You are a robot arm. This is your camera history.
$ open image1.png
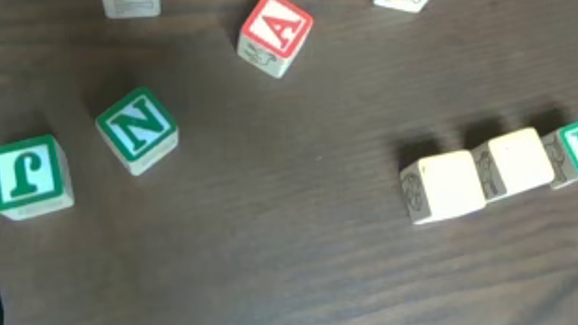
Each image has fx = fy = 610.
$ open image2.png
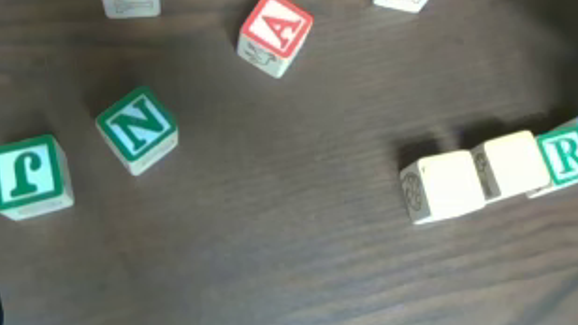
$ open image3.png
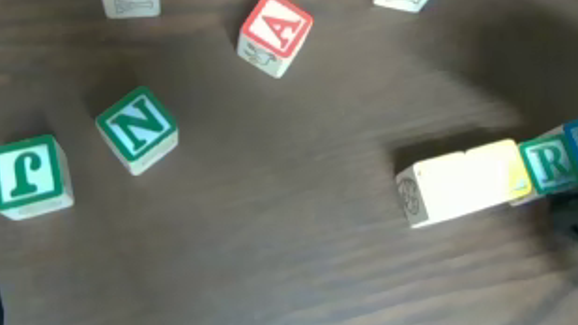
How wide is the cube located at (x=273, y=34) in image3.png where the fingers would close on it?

3.1 cm.

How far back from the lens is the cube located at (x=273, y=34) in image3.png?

31.5 cm.

